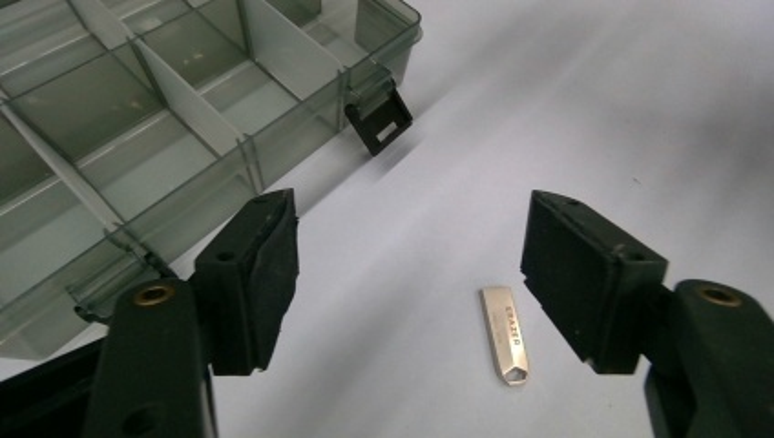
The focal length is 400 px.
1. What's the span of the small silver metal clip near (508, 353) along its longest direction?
~3.8 cm.
